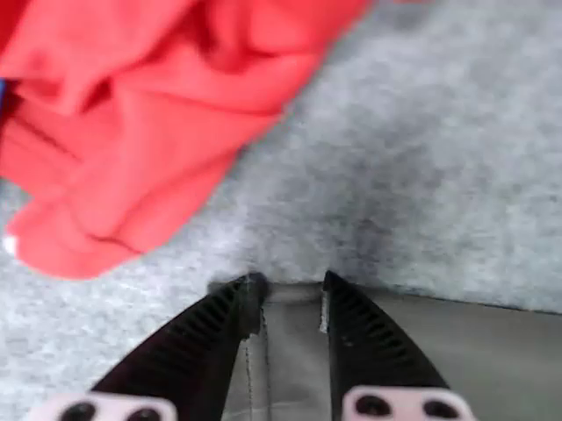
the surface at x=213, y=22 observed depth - 7 cm
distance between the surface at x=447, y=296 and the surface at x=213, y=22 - 10 cm
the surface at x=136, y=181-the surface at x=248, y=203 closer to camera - the surface at x=136, y=181
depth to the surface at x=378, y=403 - 7 cm
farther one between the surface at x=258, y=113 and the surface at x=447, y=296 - the surface at x=447, y=296
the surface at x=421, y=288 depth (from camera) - 12 cm
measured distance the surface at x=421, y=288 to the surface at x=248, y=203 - 6 cm
